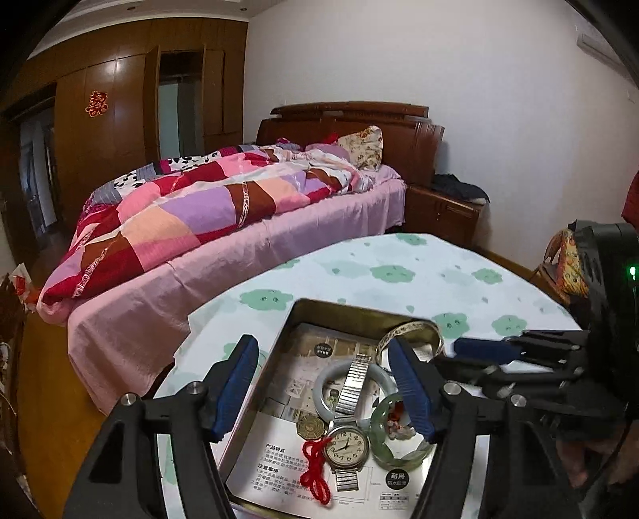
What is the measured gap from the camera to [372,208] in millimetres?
1314

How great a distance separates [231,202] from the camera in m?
0.814

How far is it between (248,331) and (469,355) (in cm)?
21.7

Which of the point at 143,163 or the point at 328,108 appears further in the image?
the point at 143,163

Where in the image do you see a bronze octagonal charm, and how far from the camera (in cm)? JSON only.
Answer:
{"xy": [308, 425], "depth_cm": 17.4}

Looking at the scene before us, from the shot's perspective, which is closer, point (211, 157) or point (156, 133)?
point (211, 157)

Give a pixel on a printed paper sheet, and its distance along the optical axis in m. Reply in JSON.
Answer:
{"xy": [280, 471], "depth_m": 0.135}

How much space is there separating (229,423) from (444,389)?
0.255 ft

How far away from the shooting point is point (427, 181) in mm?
1537

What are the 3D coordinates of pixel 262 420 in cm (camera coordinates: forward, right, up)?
(17.2, -4.9, -11.9)

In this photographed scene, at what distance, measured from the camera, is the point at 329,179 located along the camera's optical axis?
1240mm

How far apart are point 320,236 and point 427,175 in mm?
1042

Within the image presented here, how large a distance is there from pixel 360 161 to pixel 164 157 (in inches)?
122.58

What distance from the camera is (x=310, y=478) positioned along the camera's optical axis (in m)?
0.131

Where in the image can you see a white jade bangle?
(326, 377)

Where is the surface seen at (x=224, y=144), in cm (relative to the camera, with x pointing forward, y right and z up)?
(287.8, -135.6, 181.4)

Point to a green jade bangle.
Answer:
(383, 451)

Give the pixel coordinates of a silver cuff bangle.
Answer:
(415, 326)

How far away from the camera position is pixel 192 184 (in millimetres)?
902

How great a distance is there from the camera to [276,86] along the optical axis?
230.5cm

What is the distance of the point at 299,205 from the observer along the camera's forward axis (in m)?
1.034

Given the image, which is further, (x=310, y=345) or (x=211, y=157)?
(x=211, y=157)

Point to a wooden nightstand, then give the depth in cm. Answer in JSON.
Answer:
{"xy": [443, 216], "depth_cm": 144.1}
